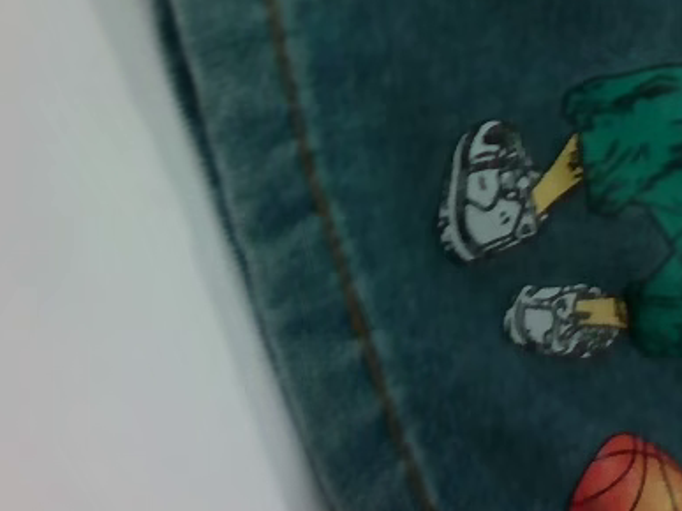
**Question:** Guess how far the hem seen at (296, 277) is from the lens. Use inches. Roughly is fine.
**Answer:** 8

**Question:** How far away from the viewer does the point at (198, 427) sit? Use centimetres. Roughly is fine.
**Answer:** 19

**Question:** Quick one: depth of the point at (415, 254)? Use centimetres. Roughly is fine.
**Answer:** 20

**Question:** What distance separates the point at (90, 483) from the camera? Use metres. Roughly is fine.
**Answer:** 0.18

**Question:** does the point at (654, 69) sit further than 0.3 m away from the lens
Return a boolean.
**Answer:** False

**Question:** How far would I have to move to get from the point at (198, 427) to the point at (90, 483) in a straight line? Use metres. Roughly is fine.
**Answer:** 0.02

